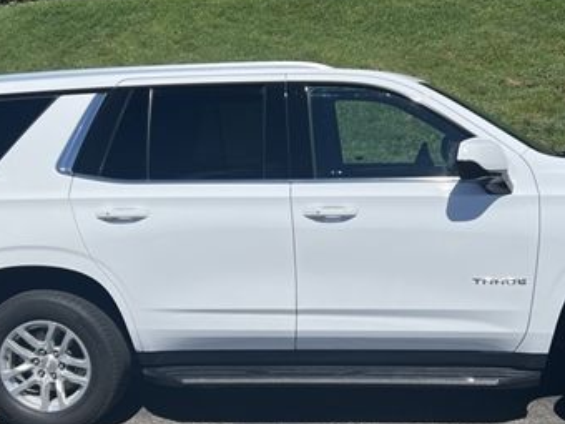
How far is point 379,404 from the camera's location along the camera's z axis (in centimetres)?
526

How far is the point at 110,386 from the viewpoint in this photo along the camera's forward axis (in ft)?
16.1

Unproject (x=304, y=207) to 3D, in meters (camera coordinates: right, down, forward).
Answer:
(0.11, -0.02, 4.64)

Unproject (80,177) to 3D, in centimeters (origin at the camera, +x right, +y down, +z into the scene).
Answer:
(-103, -18, 488)

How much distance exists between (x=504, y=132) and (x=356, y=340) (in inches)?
51.3

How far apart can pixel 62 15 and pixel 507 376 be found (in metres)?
23.7

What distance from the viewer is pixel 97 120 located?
4970mm

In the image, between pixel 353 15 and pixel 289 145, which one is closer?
pixel 289 145

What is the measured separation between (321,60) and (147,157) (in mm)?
16302

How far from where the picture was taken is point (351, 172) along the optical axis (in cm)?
482

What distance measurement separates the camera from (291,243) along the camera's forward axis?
465cm

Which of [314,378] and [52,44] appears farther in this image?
[52,44]

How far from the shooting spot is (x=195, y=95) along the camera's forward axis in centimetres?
494

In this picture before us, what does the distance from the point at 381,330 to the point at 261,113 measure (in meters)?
1.27

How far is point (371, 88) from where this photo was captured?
16.0ft

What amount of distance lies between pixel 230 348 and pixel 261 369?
0.65 feet

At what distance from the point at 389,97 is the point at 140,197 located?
137 cm

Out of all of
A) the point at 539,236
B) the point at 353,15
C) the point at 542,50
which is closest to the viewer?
the point at 539,236

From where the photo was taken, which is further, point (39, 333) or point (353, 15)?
point (353, 15)

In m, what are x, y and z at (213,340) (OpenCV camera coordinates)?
(-0.35, 0.66, 4.81)

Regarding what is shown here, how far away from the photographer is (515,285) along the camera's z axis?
14.9 feet

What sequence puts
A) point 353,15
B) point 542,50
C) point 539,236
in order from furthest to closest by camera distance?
point 353,15 > point 542,50 > point 539,236

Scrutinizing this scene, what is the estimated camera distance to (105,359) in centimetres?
489
